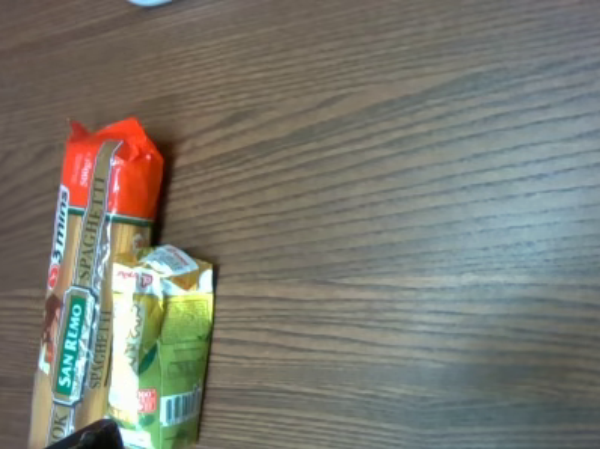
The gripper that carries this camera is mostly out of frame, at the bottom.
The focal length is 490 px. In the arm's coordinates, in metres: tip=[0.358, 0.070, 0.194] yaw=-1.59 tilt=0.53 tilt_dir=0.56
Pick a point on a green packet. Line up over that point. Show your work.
Green packet: at (162, 281)
Spot straight below the gripper: (467, 331)
Error right in the image ≈ -0.191 m
Error up in the image ≈ 0.028 m
Image right, in the arm's axes = (cos(yaw), sin(yaw)) = (cos(-1.59), sin(-1.59)) = (-0.019, -1.000)
Image up, in the arm's axes = (-sin(yaw), cos(yaw)) = (1.000, -0.019)
Move = error right * image right + error up * image up = -0.191 * (-0.019, -1.000) + 0.028 * (1.000, -0.019) = (0.032, 0.190) m
Goal = tip + move = (0.358, 0.070) + (0.032, 0.190) = (0.390, 0.260) m
Distance to move = sqrt(0.032^2 + 0.190^2) = 0.193 m
Lined up before the move (within 0.02 m)? 0.193 >= 0.02, so no
